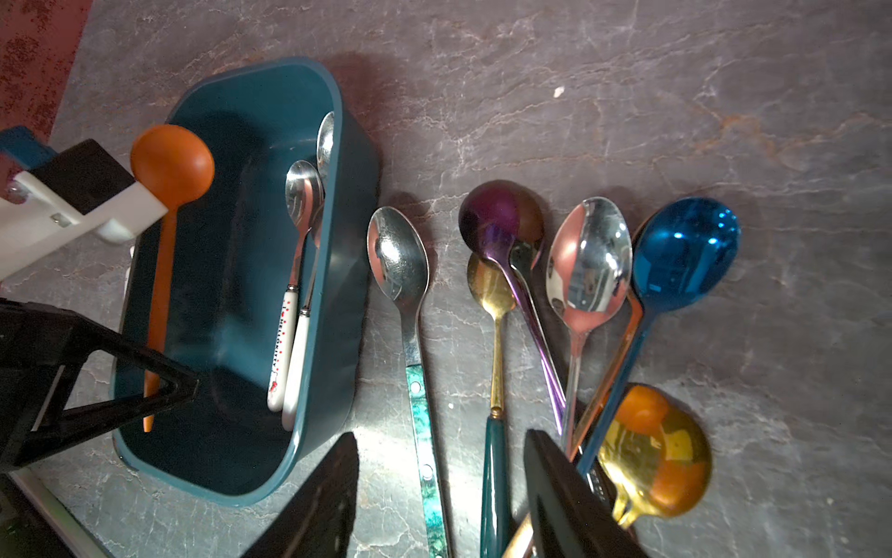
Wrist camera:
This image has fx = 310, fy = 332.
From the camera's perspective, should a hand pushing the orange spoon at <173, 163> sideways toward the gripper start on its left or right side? left
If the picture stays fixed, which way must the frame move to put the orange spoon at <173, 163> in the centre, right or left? left
